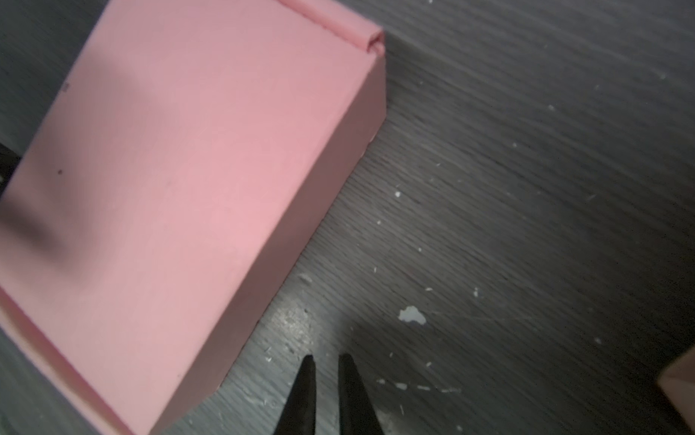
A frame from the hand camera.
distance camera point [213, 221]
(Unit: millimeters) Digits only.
81

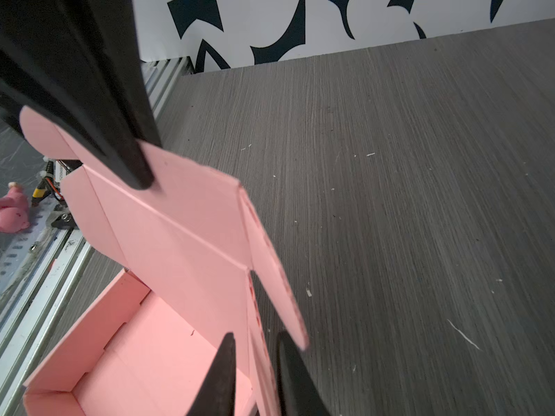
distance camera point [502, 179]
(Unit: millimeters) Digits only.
259

